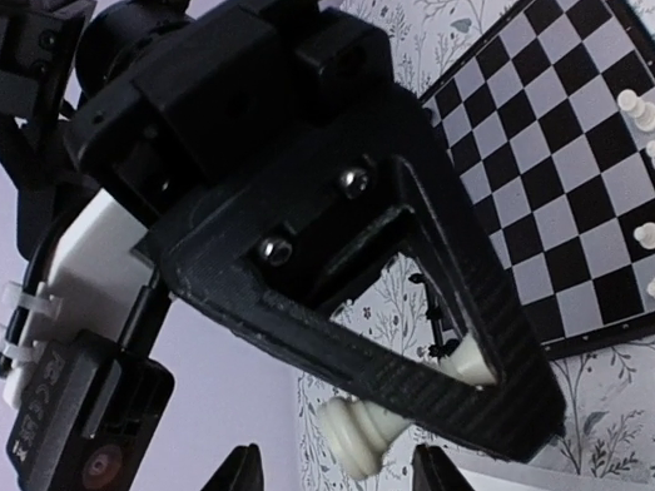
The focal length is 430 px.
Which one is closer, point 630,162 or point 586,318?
point 630,162

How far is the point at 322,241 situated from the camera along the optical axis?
3.48 inches

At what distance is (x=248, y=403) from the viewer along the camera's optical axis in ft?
2.28

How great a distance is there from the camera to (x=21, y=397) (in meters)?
0.09

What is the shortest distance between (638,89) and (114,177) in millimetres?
286

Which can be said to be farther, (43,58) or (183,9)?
(183,9)

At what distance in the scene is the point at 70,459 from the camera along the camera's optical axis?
0.08m

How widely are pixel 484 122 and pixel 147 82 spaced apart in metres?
0.32

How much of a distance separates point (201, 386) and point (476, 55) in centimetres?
62.2

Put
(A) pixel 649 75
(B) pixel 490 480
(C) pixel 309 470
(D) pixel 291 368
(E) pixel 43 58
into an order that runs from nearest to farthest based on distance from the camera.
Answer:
(E) pixel 43 58 < (A) pixel 649 75 < (B) pixel 490 480 < (C) pixel 309 470 < (D) pixel 291 368

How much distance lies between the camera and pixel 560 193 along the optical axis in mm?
269

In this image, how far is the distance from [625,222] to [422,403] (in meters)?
0.23

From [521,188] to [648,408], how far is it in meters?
0.18

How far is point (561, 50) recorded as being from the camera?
0.858 ft

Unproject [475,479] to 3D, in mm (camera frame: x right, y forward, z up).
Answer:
(135, 336, -214)

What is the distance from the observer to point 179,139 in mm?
75

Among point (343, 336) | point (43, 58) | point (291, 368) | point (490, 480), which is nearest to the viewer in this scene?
point (343, 336)

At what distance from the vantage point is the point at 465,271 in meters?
0.08

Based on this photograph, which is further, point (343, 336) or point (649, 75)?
point (649, 75)

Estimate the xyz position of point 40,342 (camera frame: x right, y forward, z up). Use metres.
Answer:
(-0.075, 0.093, -0.025)

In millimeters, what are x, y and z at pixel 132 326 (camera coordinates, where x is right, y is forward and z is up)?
(-52, 105, -21)

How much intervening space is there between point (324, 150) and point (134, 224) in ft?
0.17

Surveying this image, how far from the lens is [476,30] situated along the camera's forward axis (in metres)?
0.36
